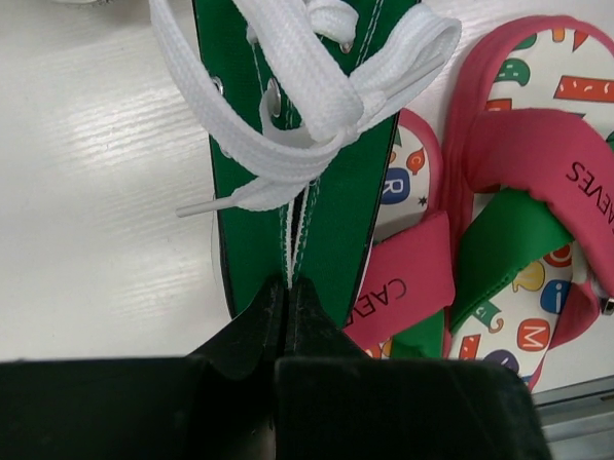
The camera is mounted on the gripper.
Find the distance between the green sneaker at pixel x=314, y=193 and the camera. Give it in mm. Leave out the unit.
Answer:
136
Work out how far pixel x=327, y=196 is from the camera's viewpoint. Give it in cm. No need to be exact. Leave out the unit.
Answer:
14
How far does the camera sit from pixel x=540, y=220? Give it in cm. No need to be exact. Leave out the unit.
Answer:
18
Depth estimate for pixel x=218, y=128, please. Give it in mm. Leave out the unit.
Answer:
100
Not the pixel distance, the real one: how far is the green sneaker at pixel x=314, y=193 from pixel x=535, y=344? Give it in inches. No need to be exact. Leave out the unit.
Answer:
8
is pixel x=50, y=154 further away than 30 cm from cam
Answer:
No.
